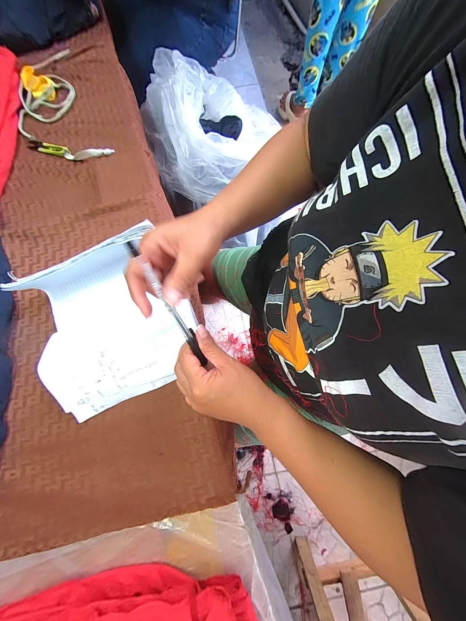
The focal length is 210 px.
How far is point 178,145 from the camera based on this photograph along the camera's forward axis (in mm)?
506

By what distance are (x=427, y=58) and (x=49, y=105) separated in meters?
0.672

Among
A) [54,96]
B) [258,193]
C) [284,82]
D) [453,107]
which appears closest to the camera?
[453,107]

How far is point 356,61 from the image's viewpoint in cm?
16.7

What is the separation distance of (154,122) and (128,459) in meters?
0.817

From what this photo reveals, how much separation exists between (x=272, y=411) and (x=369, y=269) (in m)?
0.154

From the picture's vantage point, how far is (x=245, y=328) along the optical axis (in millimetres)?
993

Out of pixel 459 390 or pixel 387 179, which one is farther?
pixel 387 179

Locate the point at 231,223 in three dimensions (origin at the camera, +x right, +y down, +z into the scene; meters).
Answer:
(-0.001, -0.095, 0.224)

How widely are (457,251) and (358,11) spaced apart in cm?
152.8

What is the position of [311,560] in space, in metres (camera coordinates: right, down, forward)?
(0.269, 0.853, 0.701)

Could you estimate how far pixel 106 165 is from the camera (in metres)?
0.395

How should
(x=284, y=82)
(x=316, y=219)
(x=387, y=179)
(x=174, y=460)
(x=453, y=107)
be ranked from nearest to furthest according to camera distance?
(x=453, y=107) → (x=387, y=179) → (x=316, y=219) → (x=174, y=460) → (x=284, y=82)

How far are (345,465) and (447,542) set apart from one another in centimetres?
6.8

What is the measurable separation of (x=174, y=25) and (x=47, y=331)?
102.0 centimetres

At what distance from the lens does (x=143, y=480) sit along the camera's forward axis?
277 millimetres

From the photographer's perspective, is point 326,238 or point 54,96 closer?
point 326,238

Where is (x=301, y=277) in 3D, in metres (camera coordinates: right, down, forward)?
(0.067, -0.032, 0.200)

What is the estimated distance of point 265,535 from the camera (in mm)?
799

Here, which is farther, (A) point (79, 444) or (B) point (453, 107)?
(A) point (79, 444)

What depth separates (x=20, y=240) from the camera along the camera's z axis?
35.4cm

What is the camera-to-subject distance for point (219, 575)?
10.02 inches

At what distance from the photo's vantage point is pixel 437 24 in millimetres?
113
